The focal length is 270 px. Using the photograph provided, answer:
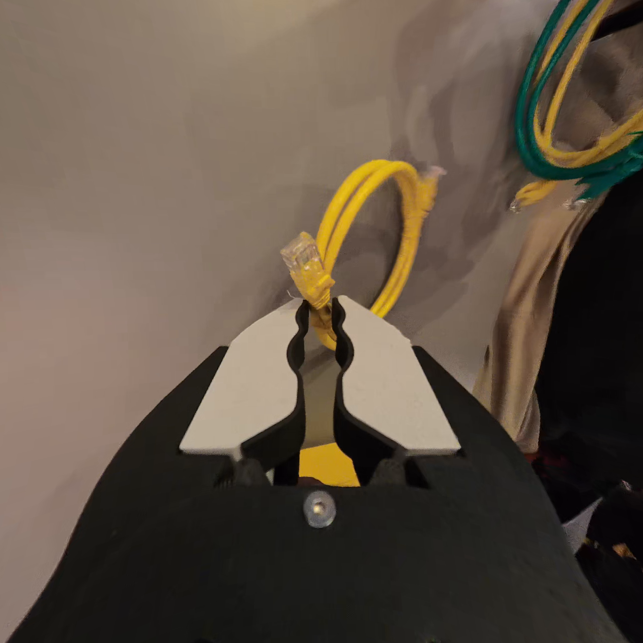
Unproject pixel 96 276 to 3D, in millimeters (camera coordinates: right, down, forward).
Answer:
(-119, -24, 142)

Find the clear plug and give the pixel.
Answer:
(301, 256)

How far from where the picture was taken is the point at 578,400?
336 mm

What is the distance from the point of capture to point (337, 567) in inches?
1.66

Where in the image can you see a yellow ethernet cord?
[412, 232]

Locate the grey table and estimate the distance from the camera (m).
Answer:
(139, 174), 0.138 m

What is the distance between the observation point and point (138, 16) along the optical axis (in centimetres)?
12.3

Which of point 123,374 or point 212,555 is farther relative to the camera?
point 123,374

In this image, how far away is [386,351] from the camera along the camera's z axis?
9.1 centimetres

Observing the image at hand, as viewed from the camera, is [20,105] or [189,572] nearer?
[189,572]

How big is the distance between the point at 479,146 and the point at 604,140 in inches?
3.05

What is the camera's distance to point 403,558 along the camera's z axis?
0.141 feet

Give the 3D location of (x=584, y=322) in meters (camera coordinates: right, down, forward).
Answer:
(0.301, 0.001, 0.309)

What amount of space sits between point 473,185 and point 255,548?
285 mm

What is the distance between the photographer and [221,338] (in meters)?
0.18

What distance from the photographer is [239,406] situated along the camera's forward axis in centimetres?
7.2

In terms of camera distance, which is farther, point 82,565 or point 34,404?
point 34,404

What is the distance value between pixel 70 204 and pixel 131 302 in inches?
2.08

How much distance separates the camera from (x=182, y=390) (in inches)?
3.05

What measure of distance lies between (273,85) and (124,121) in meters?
0.08
